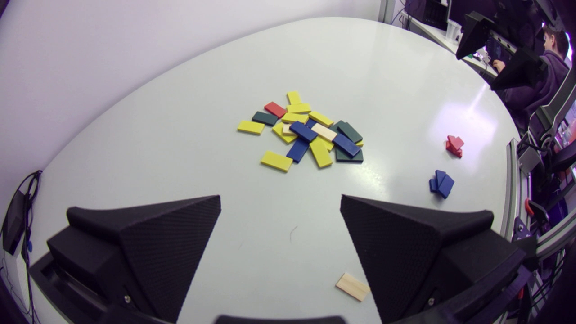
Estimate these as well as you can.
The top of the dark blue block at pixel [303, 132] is 1.6 centimeters above the work surface.
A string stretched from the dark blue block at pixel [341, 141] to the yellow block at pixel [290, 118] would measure 9.5 centimeters.
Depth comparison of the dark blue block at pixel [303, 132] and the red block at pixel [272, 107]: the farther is the red block.
